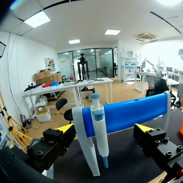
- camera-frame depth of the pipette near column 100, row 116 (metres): 0.133
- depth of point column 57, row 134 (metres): 0.070
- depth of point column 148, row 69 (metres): 2.776
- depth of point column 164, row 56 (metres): 3.143
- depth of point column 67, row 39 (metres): 3.376
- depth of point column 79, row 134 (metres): 0.159
